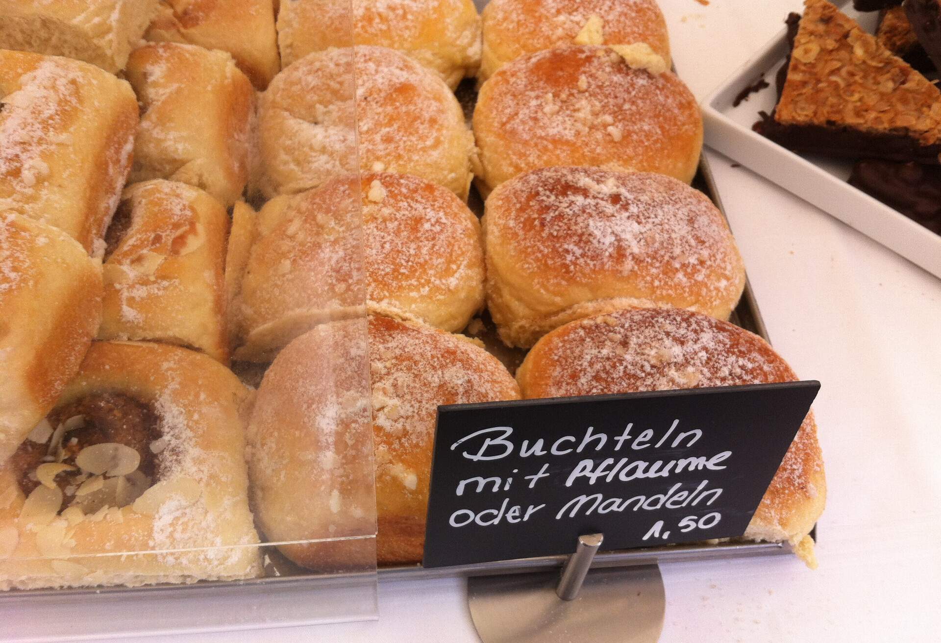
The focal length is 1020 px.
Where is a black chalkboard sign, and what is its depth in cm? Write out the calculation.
Pixel: (604, 469)
Edges: (429, 500), (793, 438)
Size in pixels = sqrt((793 - 429)**2 + (500 - 438)**2) = 369 px
True size ~ 9.2 cm
Depth = focal length * true size / size in pixels = 1020 * 9.2 / 369 = 25.4 cm
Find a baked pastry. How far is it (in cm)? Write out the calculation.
Pixel: (686, 365)
Edges: (570, 323), (824, 481)
Size in pixels = sqrt((824 - 570)**2 + (481 - 323)**2) = 299 px
True size ~ 9.3 cm
Depth = focal length * true size / size in pixels = 1020 * 9.3 / 299 = 31.7 cm
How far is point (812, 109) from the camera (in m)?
0.416
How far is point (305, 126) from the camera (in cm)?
35.4
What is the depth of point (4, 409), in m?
0.248
